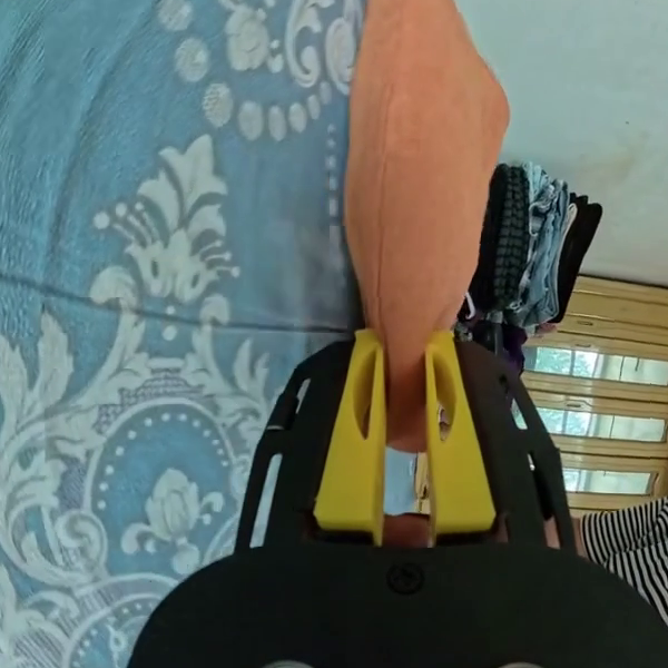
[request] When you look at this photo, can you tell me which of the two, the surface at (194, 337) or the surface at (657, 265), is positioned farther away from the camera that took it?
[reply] the surface at (657, 265)
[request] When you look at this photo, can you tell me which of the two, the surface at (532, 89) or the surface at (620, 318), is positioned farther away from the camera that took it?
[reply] the surface at (620, 318)
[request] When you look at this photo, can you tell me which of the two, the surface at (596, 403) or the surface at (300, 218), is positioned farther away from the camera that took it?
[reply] the surface at (596, 403)
